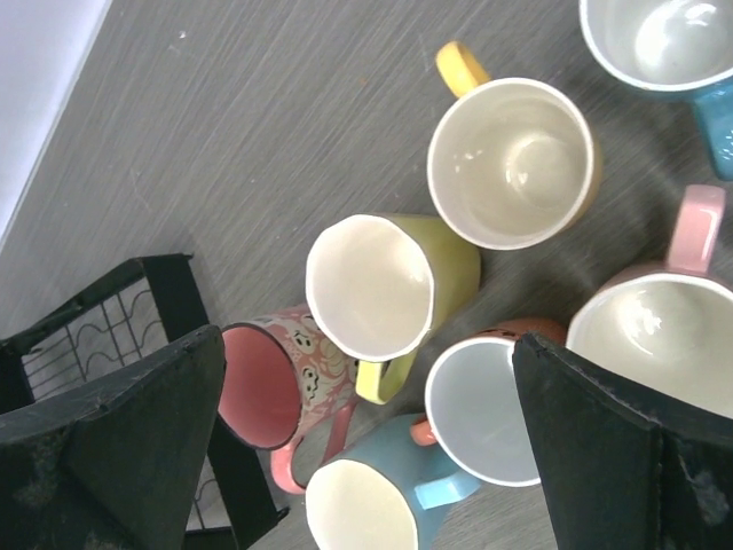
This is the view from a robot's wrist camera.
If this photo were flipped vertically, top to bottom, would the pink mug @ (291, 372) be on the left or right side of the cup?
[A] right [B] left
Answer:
B
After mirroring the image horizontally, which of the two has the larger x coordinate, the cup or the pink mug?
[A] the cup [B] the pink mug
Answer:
B
